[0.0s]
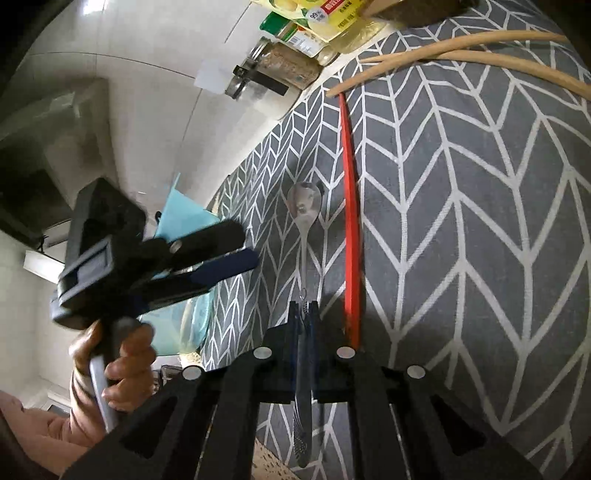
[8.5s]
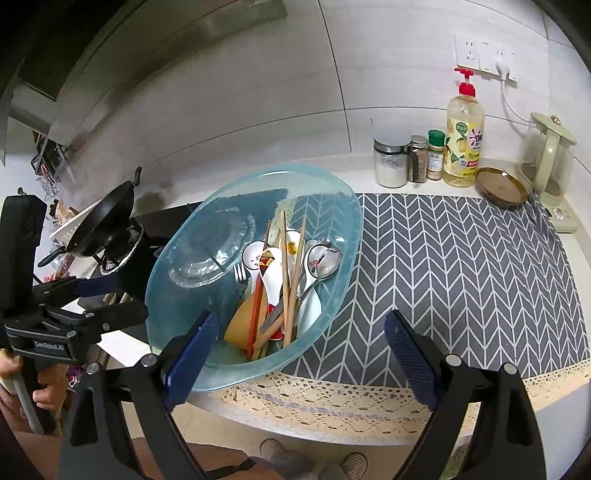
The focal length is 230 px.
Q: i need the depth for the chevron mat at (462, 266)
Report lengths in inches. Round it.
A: 11
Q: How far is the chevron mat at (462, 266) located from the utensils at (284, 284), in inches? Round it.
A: 11
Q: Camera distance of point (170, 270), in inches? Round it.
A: 11
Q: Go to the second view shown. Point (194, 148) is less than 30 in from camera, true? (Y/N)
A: Y.
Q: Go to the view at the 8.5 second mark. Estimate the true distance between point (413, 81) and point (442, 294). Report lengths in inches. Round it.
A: 17
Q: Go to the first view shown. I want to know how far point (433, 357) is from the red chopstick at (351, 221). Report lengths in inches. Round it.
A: 3
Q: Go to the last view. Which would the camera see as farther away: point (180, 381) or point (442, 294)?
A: point (442, 294)
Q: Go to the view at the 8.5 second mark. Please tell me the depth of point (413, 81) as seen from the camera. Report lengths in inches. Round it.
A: 13
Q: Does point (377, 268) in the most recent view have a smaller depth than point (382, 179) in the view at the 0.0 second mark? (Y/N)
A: N.
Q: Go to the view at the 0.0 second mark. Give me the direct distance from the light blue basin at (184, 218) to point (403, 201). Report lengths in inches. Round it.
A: 12
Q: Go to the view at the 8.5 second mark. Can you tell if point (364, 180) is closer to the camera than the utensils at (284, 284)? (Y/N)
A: N.
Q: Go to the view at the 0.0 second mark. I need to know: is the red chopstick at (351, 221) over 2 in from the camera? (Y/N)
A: Y.
